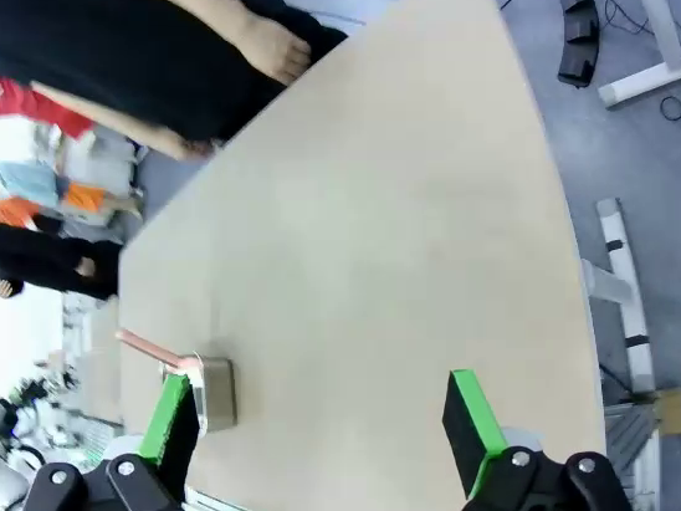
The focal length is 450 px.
The surface at (228, 338) — depth? Use inches. No need to be exact. Number only.
=> 27
What's the depth to the surface at (351, 364)? Use inches. No need to be exact. Number only.
=> 19
Between the surface at (633, 272) and the surface at (569, 67), which is nearer the lens?
=> surface at (633, 272)
Please determine how far apart the surface at (569, 67) and the surface at (275, 267) are. Use inches. No need to be exact. Number only.
=> 41
please estimate depth for the surface at (311, 134)
Use inches. No need to be exact. Number only.
=> 23
Guess how far the surface at (445, 200) is from the lens. Use inches. No need to be exact. Number only.
=> 16
